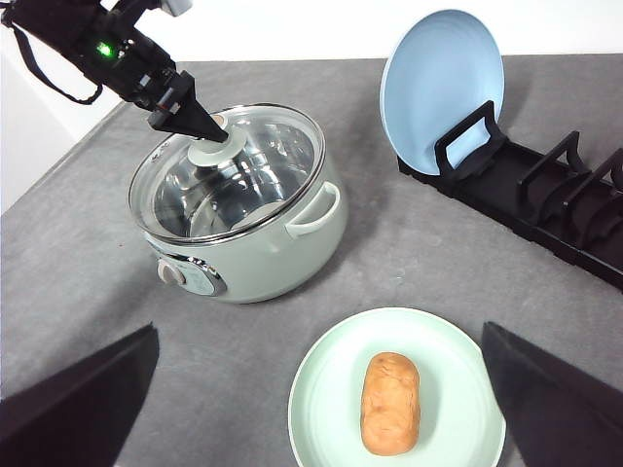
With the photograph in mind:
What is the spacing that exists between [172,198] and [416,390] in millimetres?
367

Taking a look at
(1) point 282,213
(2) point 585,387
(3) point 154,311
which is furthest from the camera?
(3) point 154,311

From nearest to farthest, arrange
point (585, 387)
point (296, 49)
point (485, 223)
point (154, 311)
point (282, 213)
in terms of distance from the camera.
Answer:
point (585, 387) → point (282, 213) → point (485, 223) → point (154, 311) → point (296, 49)

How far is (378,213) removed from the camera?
59.9cm

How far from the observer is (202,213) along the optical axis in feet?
1.953

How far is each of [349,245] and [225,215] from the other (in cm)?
18.1

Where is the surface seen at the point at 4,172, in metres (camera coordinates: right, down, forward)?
(-1.027, -0.194, 1.436)

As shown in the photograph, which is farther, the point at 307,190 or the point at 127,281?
the point at 127,281

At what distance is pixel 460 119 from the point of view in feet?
1.961

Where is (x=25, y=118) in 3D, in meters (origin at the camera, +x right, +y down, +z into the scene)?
(-0.971, -0.377, 1.458)

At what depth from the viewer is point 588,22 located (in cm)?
66.7

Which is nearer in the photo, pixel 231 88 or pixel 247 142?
pixel 247 142

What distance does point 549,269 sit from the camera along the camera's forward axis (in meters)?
0.483

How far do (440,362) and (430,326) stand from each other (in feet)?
0.119

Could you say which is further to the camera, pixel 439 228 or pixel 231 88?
pixel 231 88

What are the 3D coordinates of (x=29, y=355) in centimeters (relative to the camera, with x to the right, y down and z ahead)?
(-39.2, 16.7, 59.7)

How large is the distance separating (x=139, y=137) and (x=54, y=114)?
34.11 inches

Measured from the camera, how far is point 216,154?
0.488 meters

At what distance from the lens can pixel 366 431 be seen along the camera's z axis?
383 millimetres

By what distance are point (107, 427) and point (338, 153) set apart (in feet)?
2.096

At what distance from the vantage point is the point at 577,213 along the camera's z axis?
501 millimetres

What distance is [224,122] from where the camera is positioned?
19.42 inches

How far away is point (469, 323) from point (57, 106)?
1.548 metres
